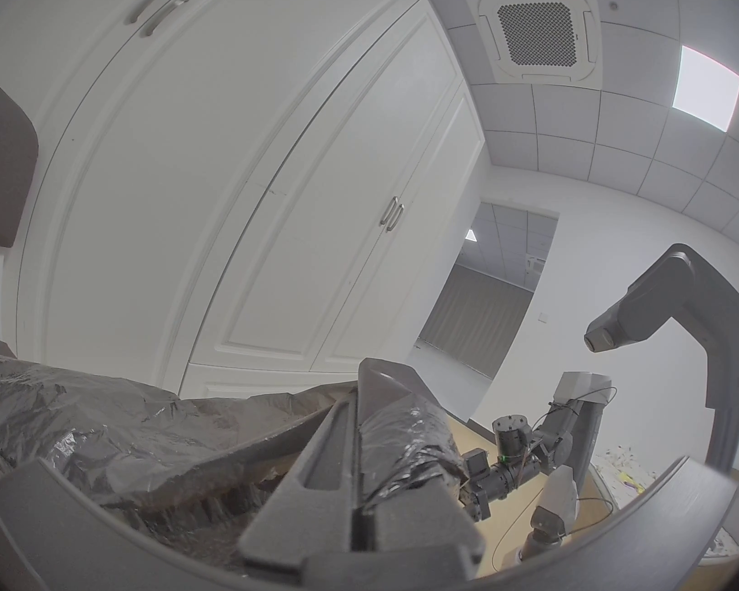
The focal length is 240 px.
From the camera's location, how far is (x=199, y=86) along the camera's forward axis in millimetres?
256

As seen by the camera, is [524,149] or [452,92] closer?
[452,92]

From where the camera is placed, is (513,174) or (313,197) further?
(513,174)

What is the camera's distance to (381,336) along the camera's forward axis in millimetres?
1028

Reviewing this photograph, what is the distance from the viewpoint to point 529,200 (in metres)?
2.171

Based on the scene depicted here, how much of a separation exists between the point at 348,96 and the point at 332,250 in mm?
415

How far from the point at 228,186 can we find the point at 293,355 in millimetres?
507

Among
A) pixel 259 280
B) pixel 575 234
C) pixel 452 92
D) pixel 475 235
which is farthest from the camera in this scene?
pixel 475 235

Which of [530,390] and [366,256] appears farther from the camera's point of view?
[530,390]

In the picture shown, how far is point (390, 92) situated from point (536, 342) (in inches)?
89.64

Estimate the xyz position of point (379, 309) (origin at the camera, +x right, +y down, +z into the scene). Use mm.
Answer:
(39, 56, 934)

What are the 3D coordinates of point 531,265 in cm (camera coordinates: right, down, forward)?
(325.4, -55.6, 416.9)

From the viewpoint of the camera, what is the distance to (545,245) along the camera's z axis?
10.981 ft

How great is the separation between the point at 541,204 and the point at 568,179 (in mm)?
463

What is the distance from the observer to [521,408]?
1.842 metres

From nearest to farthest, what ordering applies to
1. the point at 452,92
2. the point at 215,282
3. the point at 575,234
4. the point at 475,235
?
1. the point at 215,282
2. the point at 452,92
3. the point at 575,234
4. the point at 475,235

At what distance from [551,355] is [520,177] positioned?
6.448 ft

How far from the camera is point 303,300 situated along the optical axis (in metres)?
0.644

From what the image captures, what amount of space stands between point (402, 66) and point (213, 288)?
0.815 meters

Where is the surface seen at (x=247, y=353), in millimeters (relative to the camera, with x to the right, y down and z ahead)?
(-322, 158, 577)

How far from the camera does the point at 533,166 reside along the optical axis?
83.42 inches

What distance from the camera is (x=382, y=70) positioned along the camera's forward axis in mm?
486

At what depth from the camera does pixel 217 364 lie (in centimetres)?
52.0
